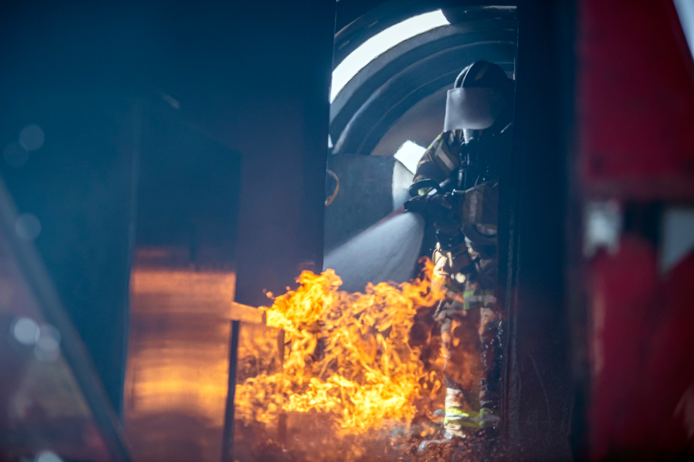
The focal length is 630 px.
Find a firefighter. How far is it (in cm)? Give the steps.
Position in the image: (466, 238)
Edge pixels: (463, 435), (472, 64)
Apparent size = sqrt((472 - 463)**2 + (435 - 64)**2) = 371 px
Real size ~ 185.0 cm
Depth = focal length * real size / apparent size = 630 * 185.0 / 371 = 314.2 cm
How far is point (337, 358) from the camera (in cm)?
334.5
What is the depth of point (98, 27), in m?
1.677
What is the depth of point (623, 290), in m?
1.468
